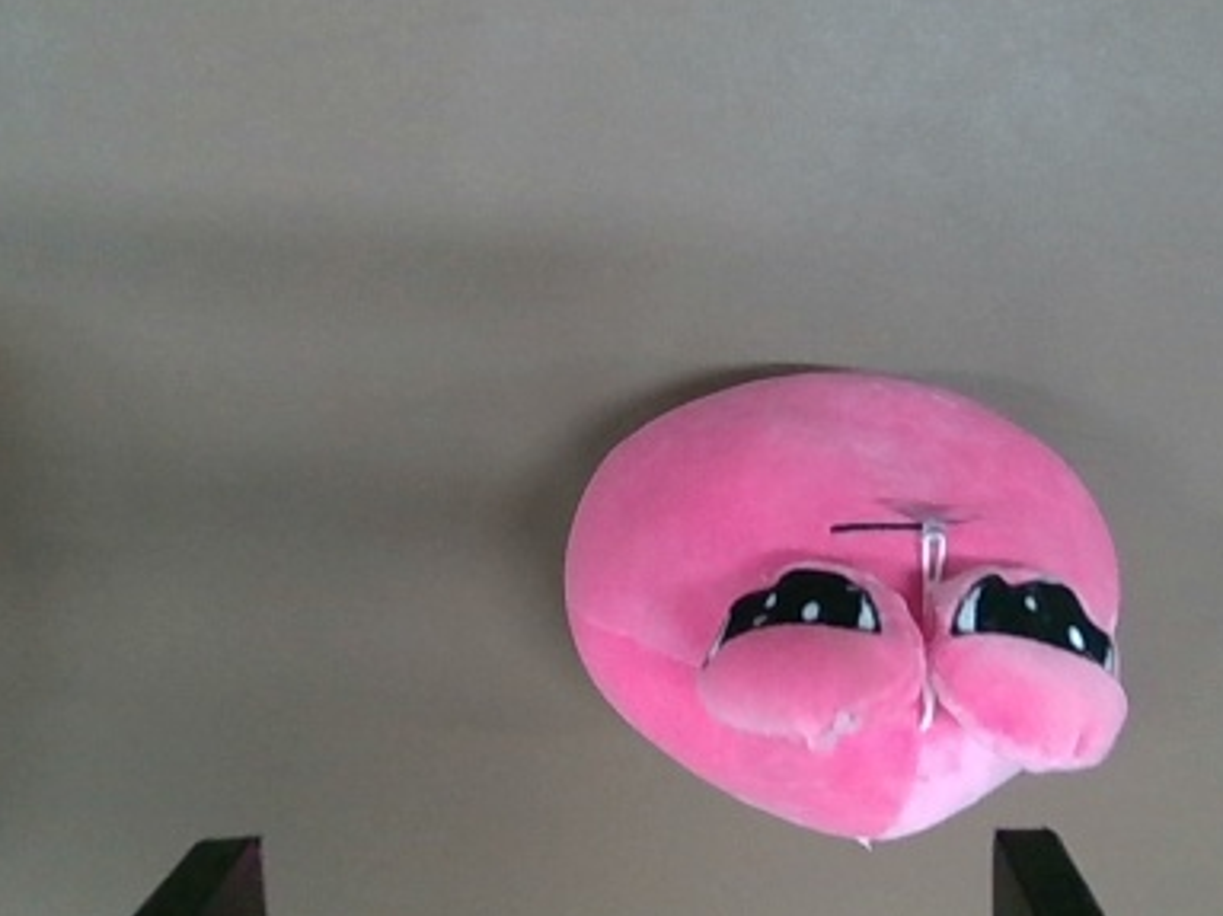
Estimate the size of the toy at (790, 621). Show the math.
Actual size ≈ 17.6 cm
Edge pixels: (601, 690), (1096, 510)
Apparent size = sqrt((1096 - 601)^2 + (690 - 510)^2) = 527 px
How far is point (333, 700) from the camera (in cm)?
51.5
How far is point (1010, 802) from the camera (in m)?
0.526
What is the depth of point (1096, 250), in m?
0.477
